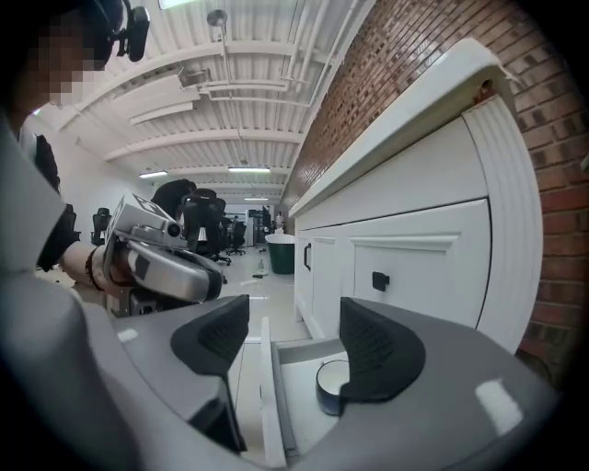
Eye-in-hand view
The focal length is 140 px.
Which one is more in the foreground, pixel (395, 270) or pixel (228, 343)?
Pixel (228, 343)

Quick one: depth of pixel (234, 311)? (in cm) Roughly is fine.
About 7 centimetres

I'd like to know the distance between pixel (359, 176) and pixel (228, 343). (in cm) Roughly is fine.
About 34 centimetres

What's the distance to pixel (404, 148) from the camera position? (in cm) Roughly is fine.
About 16 centimetres

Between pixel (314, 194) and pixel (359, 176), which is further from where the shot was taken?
Pixel (314, 194)

